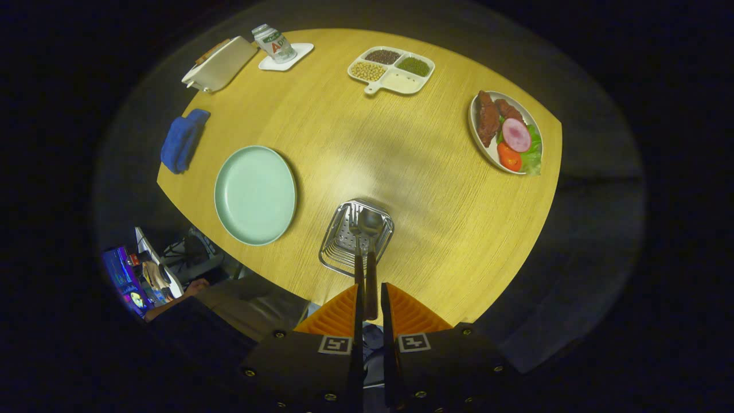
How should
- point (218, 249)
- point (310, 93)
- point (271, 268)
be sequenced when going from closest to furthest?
point (310, 93)
point (271, 268)
point (218, 249)

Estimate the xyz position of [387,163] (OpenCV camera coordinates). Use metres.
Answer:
(0.026, -0.097, 0.301)

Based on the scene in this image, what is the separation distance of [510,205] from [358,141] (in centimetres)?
31.8

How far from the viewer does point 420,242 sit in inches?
12.45

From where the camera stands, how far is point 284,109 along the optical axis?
0.958 ft

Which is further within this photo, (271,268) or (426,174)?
(271,268)

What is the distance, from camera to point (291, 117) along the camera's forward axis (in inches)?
11.61

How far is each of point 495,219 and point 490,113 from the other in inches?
8.95

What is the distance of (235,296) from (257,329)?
155 mm

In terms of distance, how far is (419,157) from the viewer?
29.6cm

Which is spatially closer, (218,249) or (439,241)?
(439,241)

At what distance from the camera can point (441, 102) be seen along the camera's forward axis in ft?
0.907

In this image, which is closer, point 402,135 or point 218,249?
point 402,135

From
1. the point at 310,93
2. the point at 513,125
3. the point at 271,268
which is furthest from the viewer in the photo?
the point at 271,268

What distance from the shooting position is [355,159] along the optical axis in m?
0.303

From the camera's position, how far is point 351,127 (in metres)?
0.295

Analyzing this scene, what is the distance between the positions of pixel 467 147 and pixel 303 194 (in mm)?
310

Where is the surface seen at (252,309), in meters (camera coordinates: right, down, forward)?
(-0.304, 0.277, 0.345)

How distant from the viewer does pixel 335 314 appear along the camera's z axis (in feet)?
0.318

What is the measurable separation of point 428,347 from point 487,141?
34.5 cm

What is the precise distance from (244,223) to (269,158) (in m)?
0.159

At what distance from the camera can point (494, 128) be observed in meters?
0.251

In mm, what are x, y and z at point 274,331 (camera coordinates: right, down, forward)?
(-47, 66, 65)
